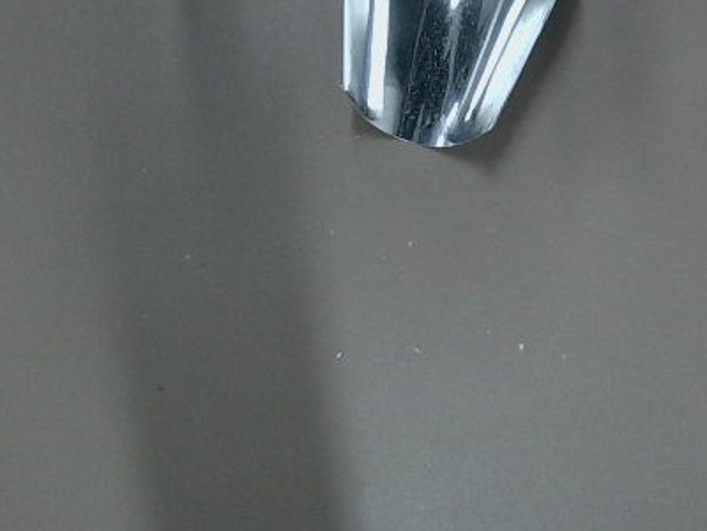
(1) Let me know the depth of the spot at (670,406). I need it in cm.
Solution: 36.1 cm
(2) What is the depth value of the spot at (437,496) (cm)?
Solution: 37.5 cm
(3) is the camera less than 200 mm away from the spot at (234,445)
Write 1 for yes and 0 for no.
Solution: 0
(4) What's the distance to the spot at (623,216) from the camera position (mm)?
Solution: 359 mm
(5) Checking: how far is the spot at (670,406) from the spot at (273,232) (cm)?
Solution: 19.7 cm
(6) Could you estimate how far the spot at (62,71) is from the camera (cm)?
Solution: 38.4 cm
